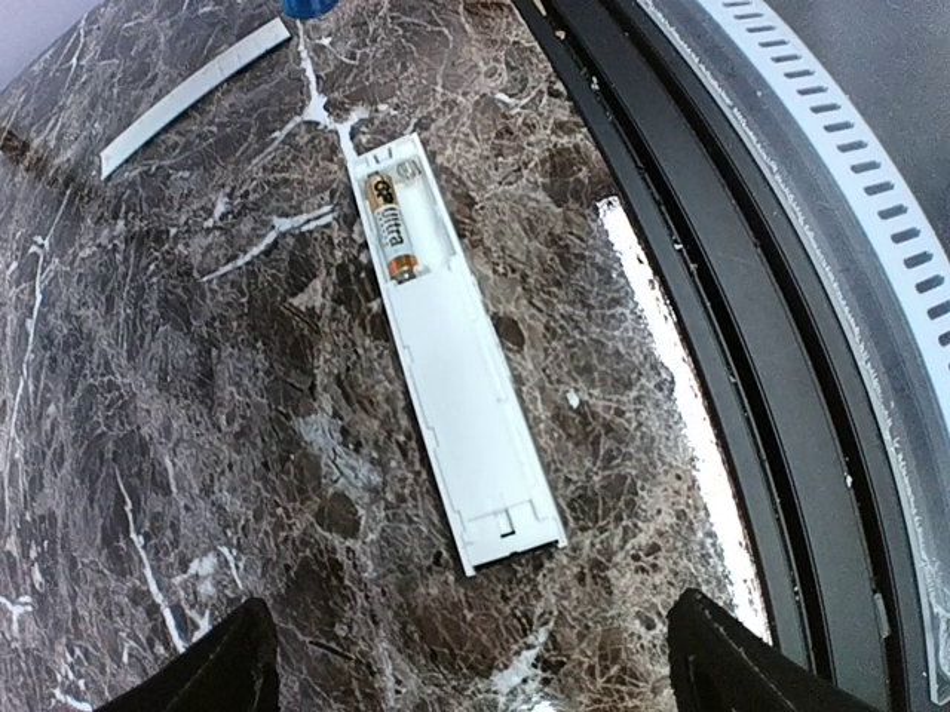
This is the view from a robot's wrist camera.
To bring the tool in line with the copper-coloured battery, nudge it left.
The remaining forward travel before the fingers are even with the copper-coloured battery is 12 cm.
In the wrist camera image, the vertical offset of the copper-coloured battery from the gripper's pointing line is 7 cm up.
